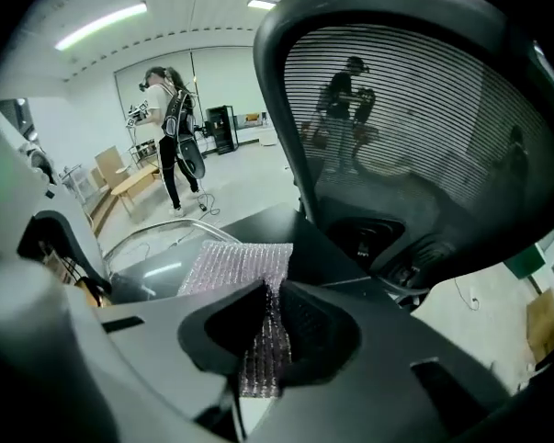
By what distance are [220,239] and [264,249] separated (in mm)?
72

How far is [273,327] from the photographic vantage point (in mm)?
103

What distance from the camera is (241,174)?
6.694ft

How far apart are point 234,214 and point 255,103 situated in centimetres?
336.9

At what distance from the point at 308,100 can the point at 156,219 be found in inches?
77.17

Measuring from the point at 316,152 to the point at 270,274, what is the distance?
142 millimetres

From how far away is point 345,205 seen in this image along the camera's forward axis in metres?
0.204

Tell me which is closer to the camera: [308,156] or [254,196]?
[308,156]

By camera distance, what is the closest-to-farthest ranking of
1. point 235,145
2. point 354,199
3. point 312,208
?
point 354,199 < point 312,208 < point 235,145

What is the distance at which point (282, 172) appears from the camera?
6.624ft

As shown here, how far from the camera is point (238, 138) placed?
10.084 feet

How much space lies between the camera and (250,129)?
3.074 metres

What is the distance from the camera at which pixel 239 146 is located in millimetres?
3196

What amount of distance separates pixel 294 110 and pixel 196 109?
379.3 centimetres

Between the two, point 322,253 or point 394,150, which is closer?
point 394,150

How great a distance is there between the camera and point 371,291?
0.120 meters

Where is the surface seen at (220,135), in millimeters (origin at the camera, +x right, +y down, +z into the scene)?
(-1264, -1922, 2655)

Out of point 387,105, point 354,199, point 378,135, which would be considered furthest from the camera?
point 354,199

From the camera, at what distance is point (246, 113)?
2.958 metres

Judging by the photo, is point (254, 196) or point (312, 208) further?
point (254, 196)

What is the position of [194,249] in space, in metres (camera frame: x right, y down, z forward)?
(-0.108, 0.038, 0.165)

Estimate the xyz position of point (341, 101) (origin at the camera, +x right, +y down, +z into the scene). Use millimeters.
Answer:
(58, -106, 92)

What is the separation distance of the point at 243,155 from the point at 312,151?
2896 millimetres
